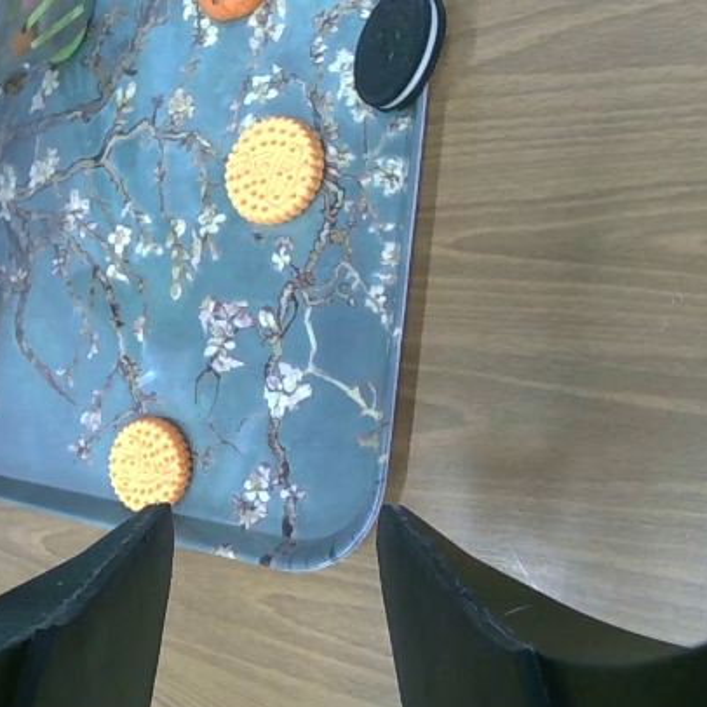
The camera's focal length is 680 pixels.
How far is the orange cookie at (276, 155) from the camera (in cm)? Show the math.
Actual size ~ 4.8 cm
Edges: (276, 117), (276, 223)
Size in pixels = 223 - 117 = 106 px
Distance = focal length * actual size / size in pixels = 680 * 4.8 / 106 = 30.8 cm
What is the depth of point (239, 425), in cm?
32.6
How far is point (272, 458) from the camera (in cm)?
31.8
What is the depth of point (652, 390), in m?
0.25
